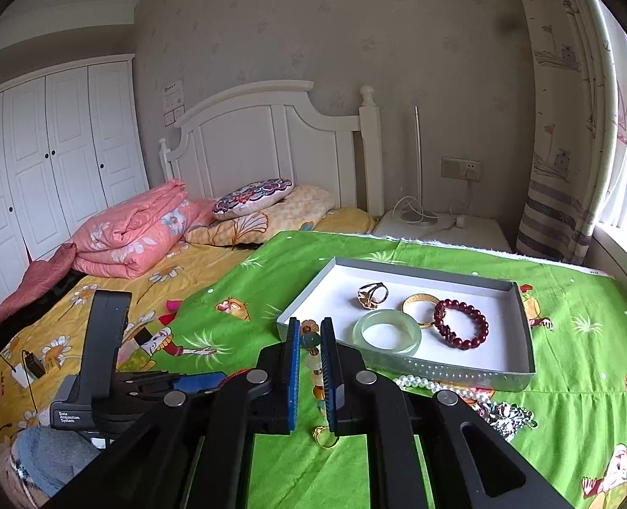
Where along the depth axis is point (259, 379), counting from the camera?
0.073 m
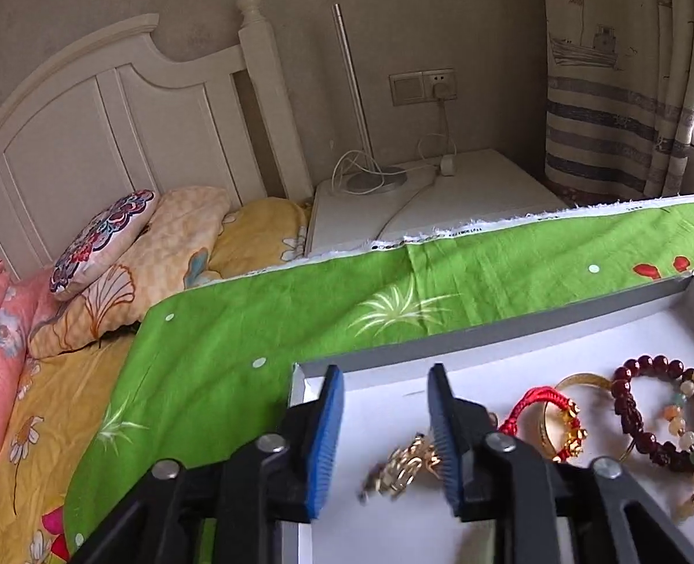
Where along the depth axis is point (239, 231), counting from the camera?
0.807 m
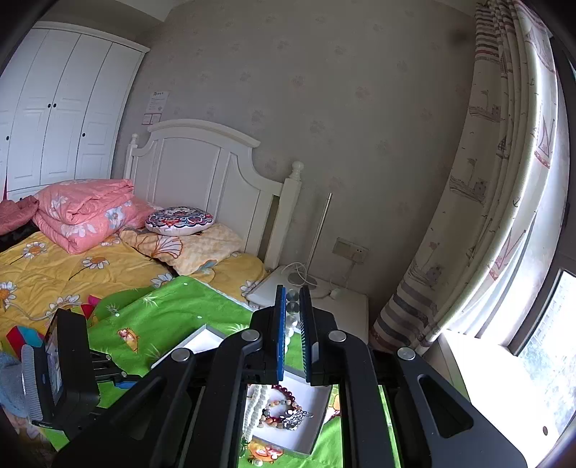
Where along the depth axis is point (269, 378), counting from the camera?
0.064 m
